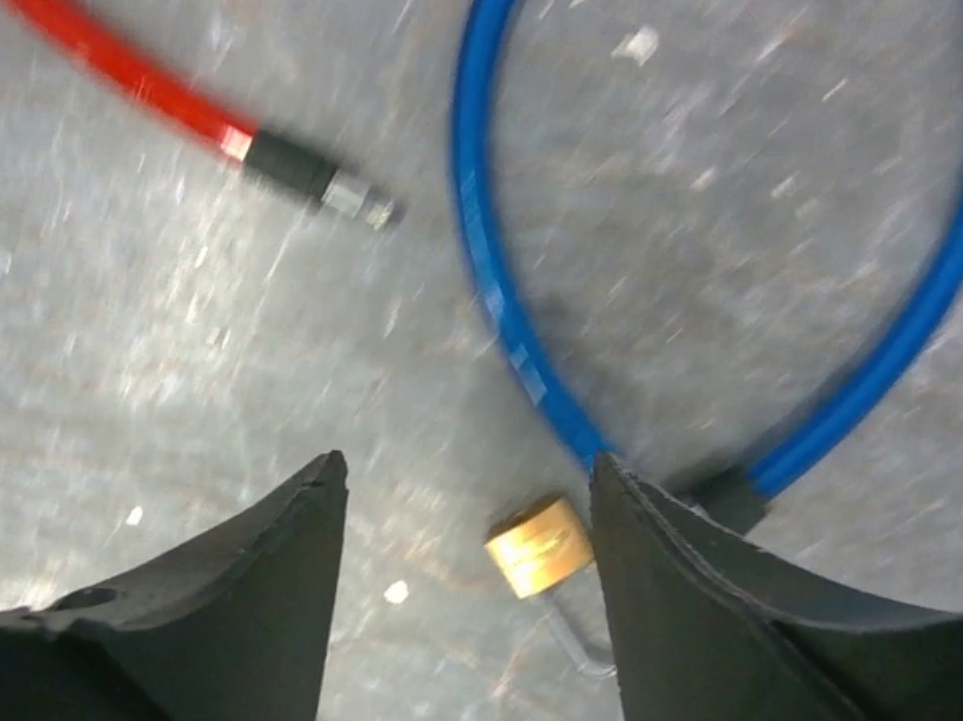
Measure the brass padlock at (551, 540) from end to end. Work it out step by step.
Real size ≈ 3.2 cm
Edges: (502, 570), (580, 523)
Size in pixels = √((580 − 502)² + (570 − 523)²) = 91 px
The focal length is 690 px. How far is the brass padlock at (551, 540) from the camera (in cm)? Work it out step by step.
Depth = focal length × real size ÷ size in pixels = 690 × 3.2 ÷ 91 = 24.3 cm
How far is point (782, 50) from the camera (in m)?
0.214
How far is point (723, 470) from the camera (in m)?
0.246
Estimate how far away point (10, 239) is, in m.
0.224
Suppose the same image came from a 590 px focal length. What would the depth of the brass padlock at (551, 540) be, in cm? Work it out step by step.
Depth = focal length × real size ÷ size in pixels = 590 × 3.2 ÷ 91 = 20.7 cm
